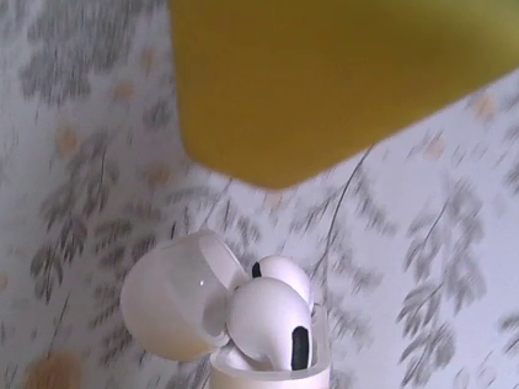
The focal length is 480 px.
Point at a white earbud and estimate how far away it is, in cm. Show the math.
Pixel: (269, 316)
Endpoints: (268, 277), (268, 366)
Span in the image = 366 - 277 = 89 px
True span ≈ 1.6 cm
Depth = focal length * true span / span in the image = 480 * 1.6 / 89 = 8.6 cm
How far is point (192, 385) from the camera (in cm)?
21.3
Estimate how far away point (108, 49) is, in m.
0.314
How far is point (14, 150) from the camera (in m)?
0.285
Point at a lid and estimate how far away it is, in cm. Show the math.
Pixel: (176, 289)
Endpoints: (152, 249), (218, 347)
Span in the image = sqrt((218 - 152)^2 + (347 - 249)^2) = 118 px
True span ≈ 2.0 cm
Depth = focal length * true span / span in the image = 480 * 2.0 / 118 = 8.1 cm
